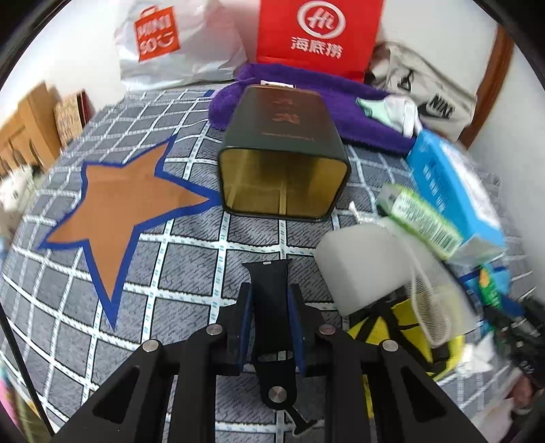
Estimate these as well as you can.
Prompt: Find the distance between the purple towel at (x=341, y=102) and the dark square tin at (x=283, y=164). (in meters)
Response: 0.286 metres.

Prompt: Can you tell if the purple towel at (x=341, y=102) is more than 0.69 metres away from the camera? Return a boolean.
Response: False

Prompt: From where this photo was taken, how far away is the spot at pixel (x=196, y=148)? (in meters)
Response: 0.182 metres.

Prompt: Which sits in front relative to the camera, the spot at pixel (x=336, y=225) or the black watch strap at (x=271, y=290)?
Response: The black watch strap at (x=271, y=290).

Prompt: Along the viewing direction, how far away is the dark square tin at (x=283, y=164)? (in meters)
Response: 0.114 metres.

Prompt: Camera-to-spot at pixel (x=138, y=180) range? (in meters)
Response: 0.161 metres.

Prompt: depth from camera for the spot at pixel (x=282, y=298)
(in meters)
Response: 0.119 metres.

